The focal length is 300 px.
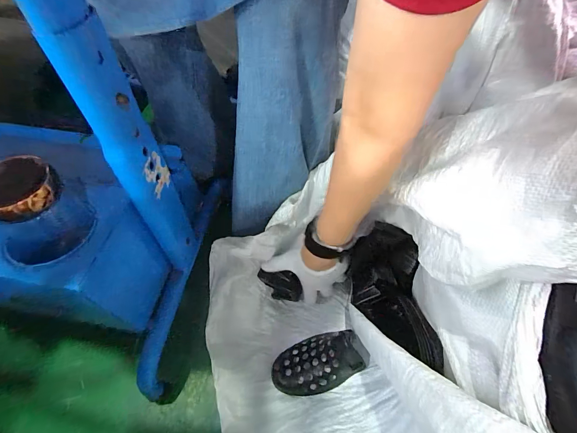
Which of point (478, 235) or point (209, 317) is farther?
point (209, 317)

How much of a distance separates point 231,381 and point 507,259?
39.2 centimetres

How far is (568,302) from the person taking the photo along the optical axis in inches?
8.89

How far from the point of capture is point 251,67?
0.30 m

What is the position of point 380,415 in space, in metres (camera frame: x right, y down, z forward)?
(0.118, 0.255, 0.386)

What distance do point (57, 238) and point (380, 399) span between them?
62.0cm

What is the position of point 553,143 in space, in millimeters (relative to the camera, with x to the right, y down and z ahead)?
(177, -48, 201)

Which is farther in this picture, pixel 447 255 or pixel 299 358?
pixel 299 358

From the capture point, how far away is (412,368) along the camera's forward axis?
0.29 meters

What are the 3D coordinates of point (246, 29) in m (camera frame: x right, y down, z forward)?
(-0.039, -0.174, 0.281)

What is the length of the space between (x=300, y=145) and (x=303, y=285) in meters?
0.22

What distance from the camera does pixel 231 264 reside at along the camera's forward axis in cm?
48.7

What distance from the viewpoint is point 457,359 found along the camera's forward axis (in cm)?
29.3

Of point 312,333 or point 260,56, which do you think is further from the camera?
point 312,333

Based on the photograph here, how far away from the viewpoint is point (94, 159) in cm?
63.0

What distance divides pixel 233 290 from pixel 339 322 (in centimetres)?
18.4

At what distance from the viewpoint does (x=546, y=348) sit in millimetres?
227

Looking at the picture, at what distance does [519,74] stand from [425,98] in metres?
0.29

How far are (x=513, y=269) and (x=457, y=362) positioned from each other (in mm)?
122

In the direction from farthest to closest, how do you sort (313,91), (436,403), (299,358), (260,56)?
(299,358), (313,91), (260,56), (436,403)

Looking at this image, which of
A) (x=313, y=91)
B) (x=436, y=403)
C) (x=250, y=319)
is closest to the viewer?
(x=436, y=403)

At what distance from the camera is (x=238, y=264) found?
486 millimetres

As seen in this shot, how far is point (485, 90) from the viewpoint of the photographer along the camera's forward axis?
42.1 cm
